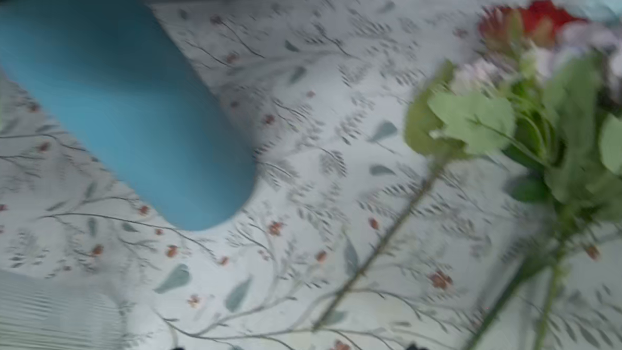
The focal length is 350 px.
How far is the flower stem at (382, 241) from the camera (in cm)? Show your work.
Physical size ≈ 17.3 cm
Edge pixels: (317, 329), (448, 154)
Size in the image = sqrt((448 - 317)^2 + (329 - 154)^2) = 219 px
Depth = focal length * physical size / size in the image = 350 * 17.3 / 219 = 27.6 cm
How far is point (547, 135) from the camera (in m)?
0.250
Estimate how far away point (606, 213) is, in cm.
22.7
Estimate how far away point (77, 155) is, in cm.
39.7
